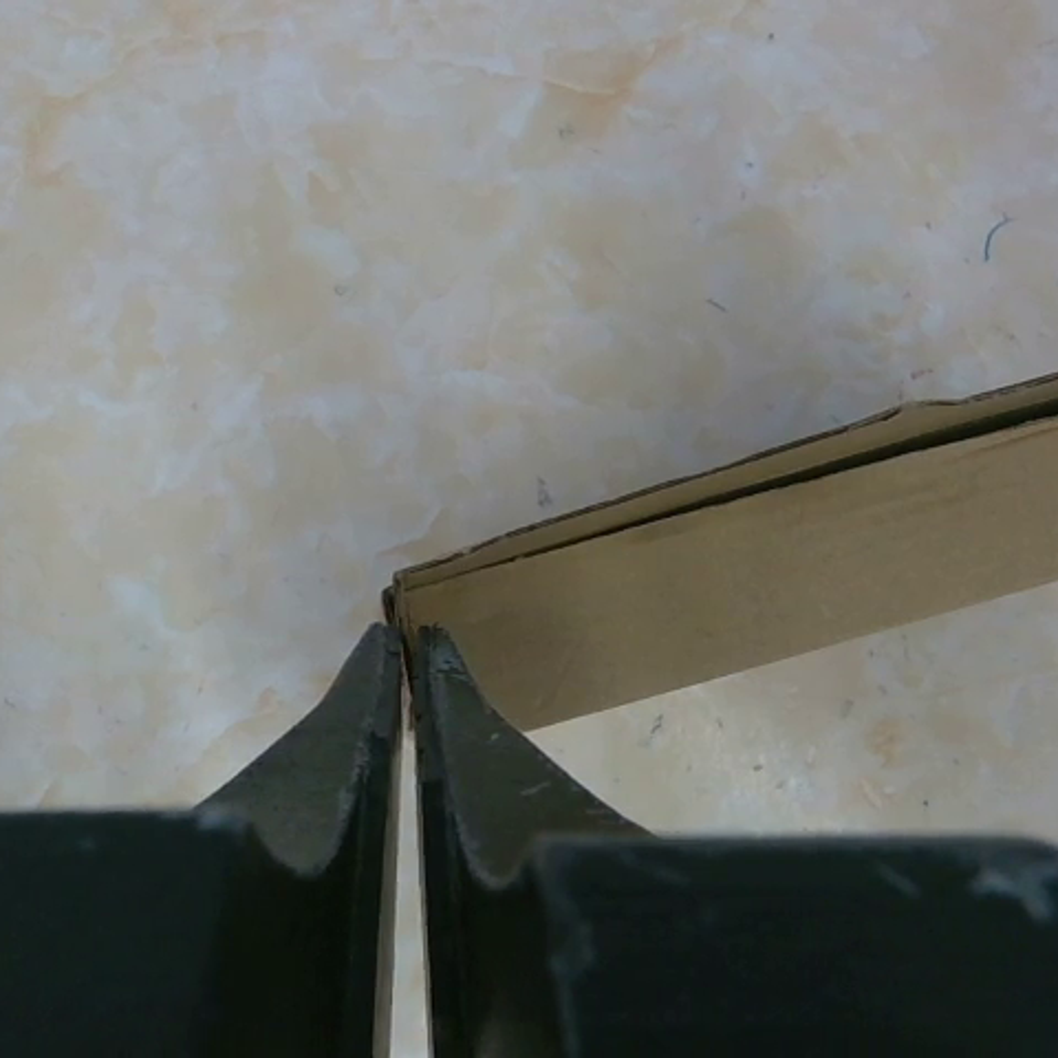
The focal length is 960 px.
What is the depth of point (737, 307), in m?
0.326
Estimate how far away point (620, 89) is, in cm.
34.3
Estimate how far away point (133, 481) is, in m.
0.311
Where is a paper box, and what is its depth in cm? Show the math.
Pixel: (891, 521)
Edges: (848, 428), (902, 621)
Size in the image = √((902 − 848)² + (621 − 428)²) = 200 px
True size ≈ 3.8 cm
Distance = focal length × true size / size in the image = 960 × 3.8 / 200 = 18.2 cm
